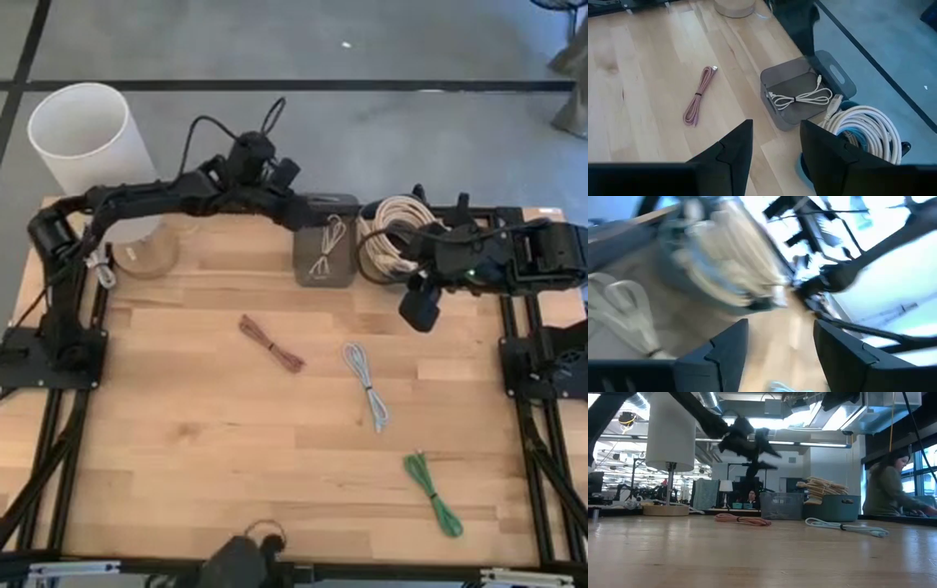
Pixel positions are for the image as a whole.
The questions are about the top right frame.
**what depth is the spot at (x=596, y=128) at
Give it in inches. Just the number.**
14.7

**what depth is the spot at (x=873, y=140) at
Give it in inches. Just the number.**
12.6

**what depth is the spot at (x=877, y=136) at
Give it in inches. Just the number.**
12.4

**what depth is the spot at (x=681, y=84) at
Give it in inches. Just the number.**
17.4

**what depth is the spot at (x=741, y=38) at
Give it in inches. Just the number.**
21.0

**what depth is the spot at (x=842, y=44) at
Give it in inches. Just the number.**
68.6

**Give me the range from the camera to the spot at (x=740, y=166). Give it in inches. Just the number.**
2.7

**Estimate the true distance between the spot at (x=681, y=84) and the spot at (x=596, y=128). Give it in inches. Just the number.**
7.6

